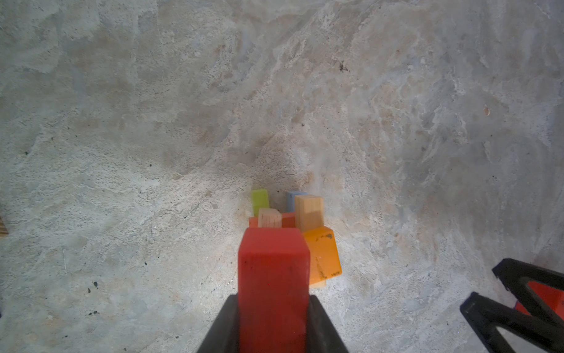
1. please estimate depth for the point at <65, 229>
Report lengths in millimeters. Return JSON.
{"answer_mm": 185}
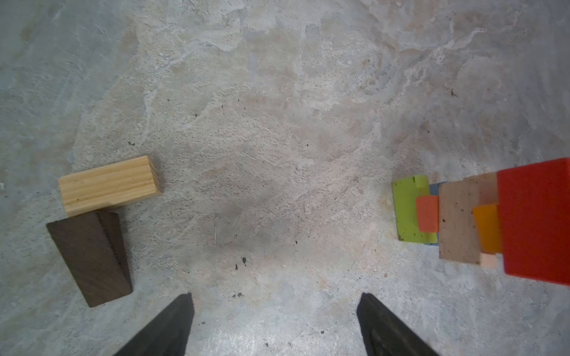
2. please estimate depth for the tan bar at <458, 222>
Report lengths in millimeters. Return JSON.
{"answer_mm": 153}
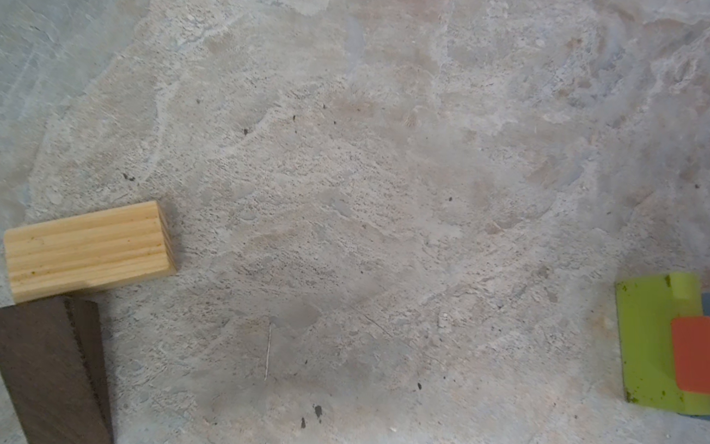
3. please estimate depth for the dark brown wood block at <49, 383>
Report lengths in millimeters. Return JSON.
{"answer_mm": 126}
